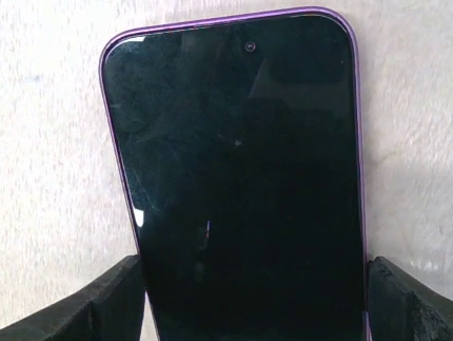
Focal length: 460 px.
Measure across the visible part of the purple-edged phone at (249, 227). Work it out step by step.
Physical size ≈ 6.9 cm
Endpoints: (135, 234), (362, 222)
Size in the image = √((362 − 135)² + (234 − 222)²) = 227 px
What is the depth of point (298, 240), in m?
0.14
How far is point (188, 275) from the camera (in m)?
0.15
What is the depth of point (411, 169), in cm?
13.9
